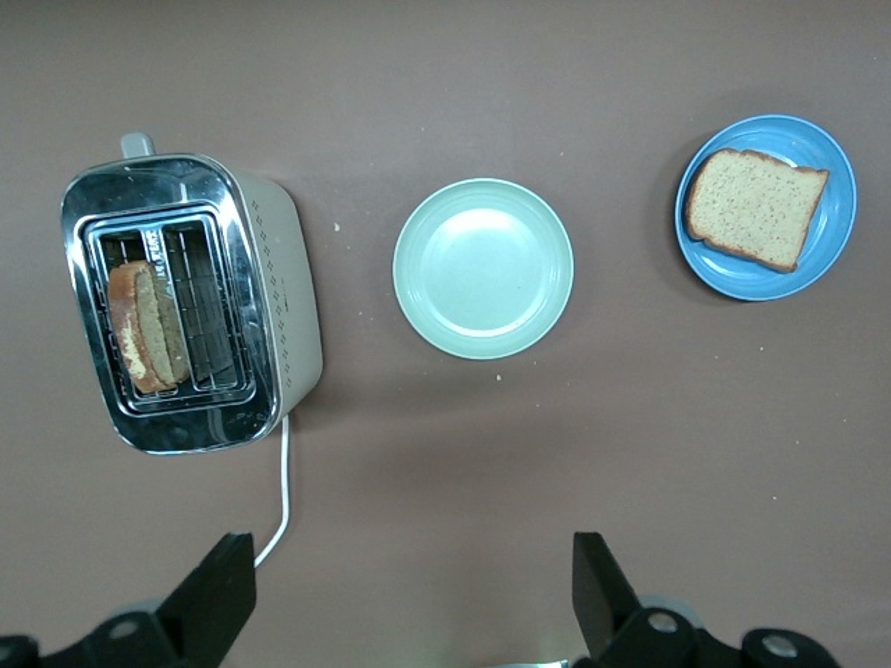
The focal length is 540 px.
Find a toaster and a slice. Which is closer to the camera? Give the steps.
Toaster: pixel (215, 228), depth ≈ 43.1 cm
Slice: pixel (753, 202), depth ≈ 58.2 cm
Compare the depths: 43.1 < 58.2
Closer to the camera: toaster
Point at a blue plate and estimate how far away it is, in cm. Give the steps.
Location: (794, 139)
Edge pixels: (765, 116), (765, 299)
Span in the image = 299 - 116 = 183 px
Real span ≈ 19.9 cm
Distance = focal length * real span / span in the image = 540 * 19.9 / 183 = 58.7 cm
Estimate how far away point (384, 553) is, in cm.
68.2
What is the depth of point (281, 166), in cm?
60.1
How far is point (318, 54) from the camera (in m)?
0.58
